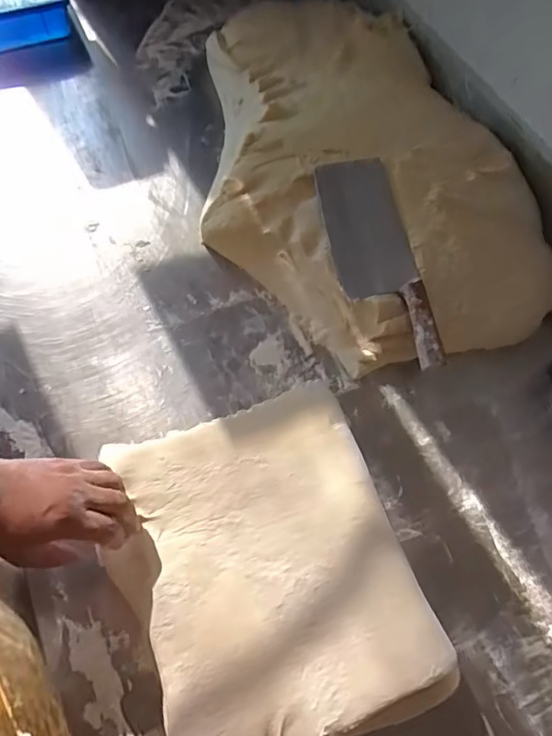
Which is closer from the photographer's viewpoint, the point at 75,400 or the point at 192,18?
the point at 75,400

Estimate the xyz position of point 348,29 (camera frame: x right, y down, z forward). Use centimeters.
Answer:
(13.0, -60.8, 94.5)

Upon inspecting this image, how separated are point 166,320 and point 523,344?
48.4 centimetres

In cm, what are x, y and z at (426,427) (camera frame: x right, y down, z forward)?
(18.8, 7.4, 65.5)

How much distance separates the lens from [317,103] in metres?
0.827

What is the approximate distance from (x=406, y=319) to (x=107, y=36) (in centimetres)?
85.7

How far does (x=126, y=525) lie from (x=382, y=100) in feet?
2.474

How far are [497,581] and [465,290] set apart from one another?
0.356 m

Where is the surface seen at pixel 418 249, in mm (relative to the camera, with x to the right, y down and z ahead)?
(191, -159, 705)

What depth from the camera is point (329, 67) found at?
88.4cm

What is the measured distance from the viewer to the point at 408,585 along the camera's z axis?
1.672 ft

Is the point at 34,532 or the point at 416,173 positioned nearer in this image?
the point at 34,532

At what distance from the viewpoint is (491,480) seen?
2.062 feet

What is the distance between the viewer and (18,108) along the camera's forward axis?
2.949ft

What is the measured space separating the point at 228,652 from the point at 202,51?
1008mm

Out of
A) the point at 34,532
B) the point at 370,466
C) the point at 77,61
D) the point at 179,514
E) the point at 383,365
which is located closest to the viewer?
the point at 34,532

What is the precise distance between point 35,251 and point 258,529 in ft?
1.647

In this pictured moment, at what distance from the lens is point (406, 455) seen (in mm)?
630

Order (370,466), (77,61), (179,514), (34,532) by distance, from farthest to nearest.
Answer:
(77,61) → (370,466) → (179,514) → (34,532)

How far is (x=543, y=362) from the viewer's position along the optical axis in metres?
0.705

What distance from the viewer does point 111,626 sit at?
1.752 feet

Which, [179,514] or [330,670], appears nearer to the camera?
[330,670]

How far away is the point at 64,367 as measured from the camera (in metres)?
0.661
